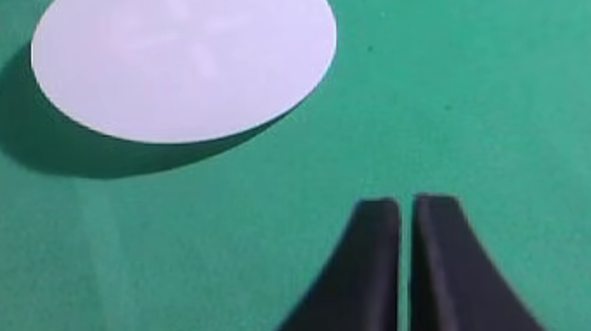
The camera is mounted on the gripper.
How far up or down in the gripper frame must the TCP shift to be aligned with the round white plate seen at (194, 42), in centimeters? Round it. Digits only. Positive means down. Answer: 5
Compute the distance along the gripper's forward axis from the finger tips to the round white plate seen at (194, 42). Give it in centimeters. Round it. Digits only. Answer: 22
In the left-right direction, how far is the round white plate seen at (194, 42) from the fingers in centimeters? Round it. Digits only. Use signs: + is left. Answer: 8
